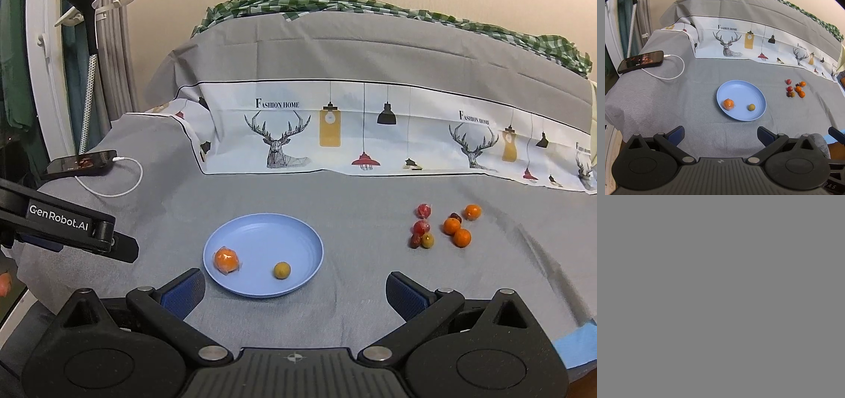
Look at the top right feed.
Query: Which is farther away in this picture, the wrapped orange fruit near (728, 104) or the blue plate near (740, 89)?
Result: the blue plate
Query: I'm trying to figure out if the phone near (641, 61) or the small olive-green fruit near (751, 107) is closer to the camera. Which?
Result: the phone
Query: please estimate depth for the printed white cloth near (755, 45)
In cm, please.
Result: 68.1 centimeters
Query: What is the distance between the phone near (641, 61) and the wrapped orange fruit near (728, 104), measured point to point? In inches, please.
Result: 13.0 inches
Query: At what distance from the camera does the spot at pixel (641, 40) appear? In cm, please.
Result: 60.8 centimeters
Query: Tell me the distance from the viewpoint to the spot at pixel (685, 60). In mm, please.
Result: 451 millimeters
